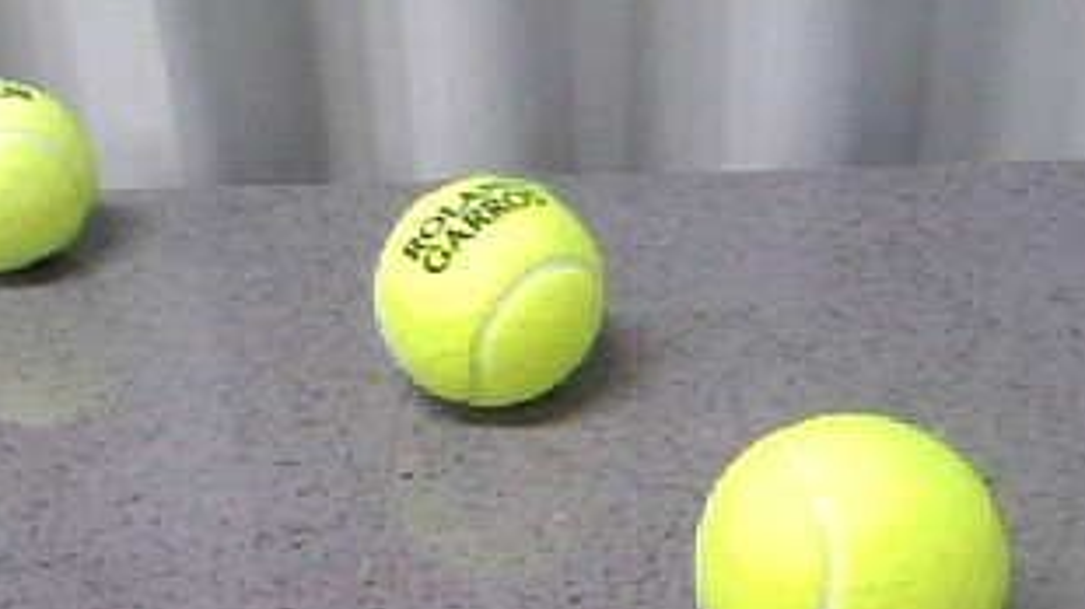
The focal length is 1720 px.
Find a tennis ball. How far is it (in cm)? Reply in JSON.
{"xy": [852, 554], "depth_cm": 35.8}
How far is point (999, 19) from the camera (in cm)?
63.1
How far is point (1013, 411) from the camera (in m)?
0.49
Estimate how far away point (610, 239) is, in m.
0.61
